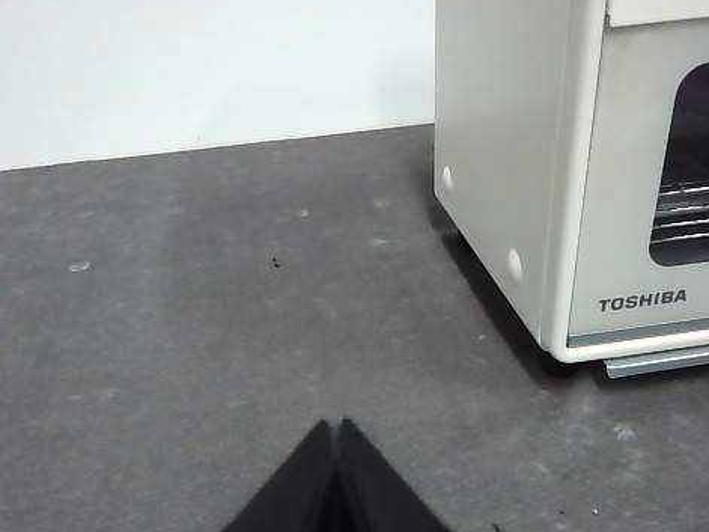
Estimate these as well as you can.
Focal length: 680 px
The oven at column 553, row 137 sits 285 mm from the camera.
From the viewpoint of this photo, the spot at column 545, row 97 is 288 mm away.
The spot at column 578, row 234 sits 292 mm from the camera.
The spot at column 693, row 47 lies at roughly 259 mm from the camera.
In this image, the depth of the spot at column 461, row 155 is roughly 416 mm.
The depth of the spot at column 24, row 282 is 481 mm.
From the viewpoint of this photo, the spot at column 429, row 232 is 514 mm away.
